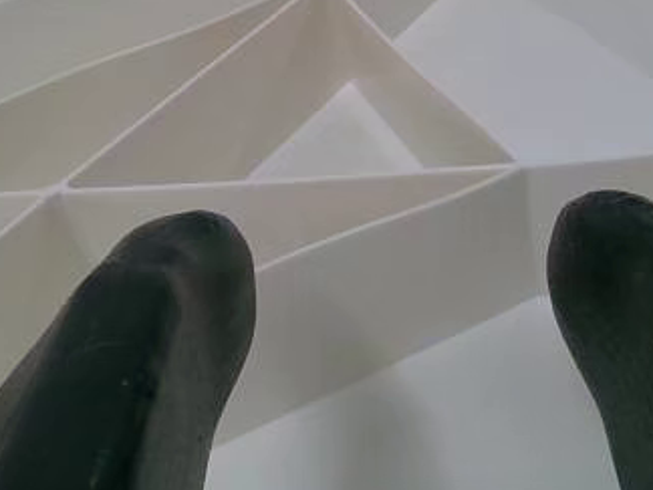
Operator: Need depth of point 607,424 from the camera.
(A) 4.7 cm (B) 9.5 cm
Robot: B
Operator: Need depth of point 591,81 from the camera.
(A) 11.4 cm (B) 20.4 cm
Robot: B
Operator: Need depth of point 529,35 from the camera.
(A) 6.4 cm (B) 42.6 cm (C) 12.1 cm (D) 22.7 cm
Robot: D
